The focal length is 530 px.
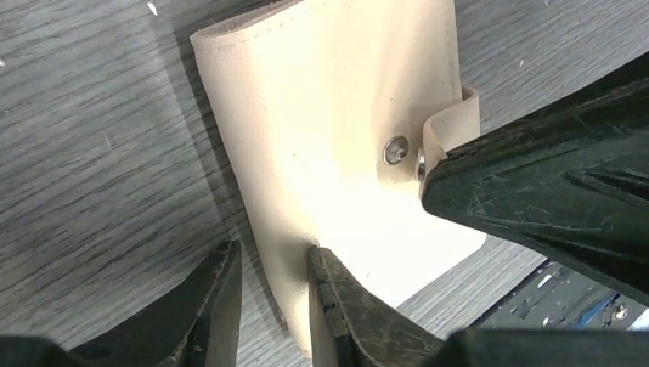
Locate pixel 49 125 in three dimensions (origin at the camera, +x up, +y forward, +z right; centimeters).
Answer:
(1.3, 11.0, -6.0)

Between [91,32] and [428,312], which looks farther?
[428,312]

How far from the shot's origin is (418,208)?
16.5 centimetres

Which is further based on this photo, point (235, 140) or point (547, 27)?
point (547, 27)

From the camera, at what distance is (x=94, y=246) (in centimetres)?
12.5

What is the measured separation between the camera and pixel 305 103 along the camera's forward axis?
127 millimetres

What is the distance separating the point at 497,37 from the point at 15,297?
0.570 feet

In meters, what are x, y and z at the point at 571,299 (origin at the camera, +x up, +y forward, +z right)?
(-0.064, 0.296, 0.134)

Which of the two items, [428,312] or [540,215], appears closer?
[540,215]

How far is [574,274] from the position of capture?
290 mm

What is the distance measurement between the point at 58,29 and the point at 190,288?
0.200ft

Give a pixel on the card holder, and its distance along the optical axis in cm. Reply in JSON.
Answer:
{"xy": [336, 128], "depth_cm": 13.5}

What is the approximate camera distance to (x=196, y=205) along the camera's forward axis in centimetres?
13.9

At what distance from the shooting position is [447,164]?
0.14 meters

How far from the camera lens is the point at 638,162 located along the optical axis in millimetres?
115

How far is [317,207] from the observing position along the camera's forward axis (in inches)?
5.51

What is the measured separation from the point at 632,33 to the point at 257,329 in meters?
0.22

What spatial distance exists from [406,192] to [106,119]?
87 millimetres
